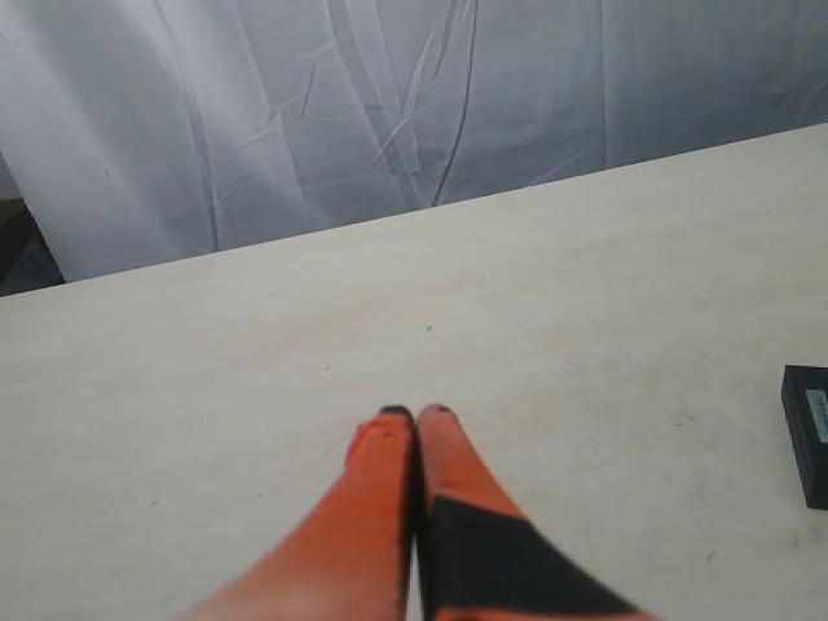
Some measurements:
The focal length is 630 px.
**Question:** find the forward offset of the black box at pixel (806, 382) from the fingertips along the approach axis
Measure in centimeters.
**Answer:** roughly 20.7 centimeters

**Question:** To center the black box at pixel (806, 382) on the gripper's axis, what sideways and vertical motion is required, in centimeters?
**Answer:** 21.2 centimeters to the right; 10.2 centimeters down

